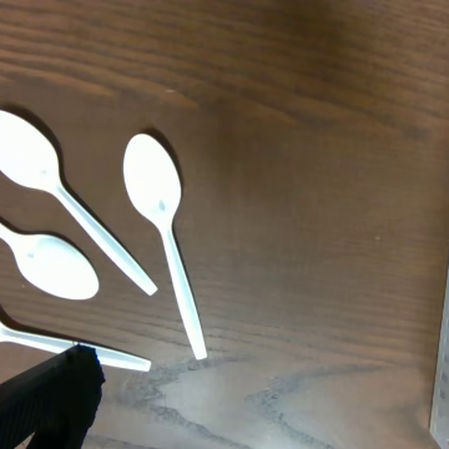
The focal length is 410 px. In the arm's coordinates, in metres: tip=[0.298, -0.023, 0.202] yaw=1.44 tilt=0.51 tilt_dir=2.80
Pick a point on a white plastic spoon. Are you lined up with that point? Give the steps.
White plastic spoon: pixel (21, 151)
Spot straight below the gripper: (250, 283)
Offset right in the picture ≈ -0.165 m
Offset up in the picture ≈ 0.093 m
Picture right, in the arm's axes = (cos(yaw), sin(yaw)) = (cos(1.44), sin(1.44)) = (0.130, 0.991)
Picture up, in the arm's axes = (-sin(yaw), cos(yaw)) = (-0.991, 0.130)
Move = offset right × picture right + offset up × picture up = -0.165 × (0.130, 0.991) + 0.093 × (-0.991, 0.130) = (-0.114, -0.151) m
Target = tip + move = (0.298, -0.023) + (-0.114, -0.151) = (0.184, -0.174) m
Length of the move = √((-0.114)² + (-0.151)²) = 0.189 m
Lined up (within 0.02 m)? 0.189 ≥ 0.02, so no
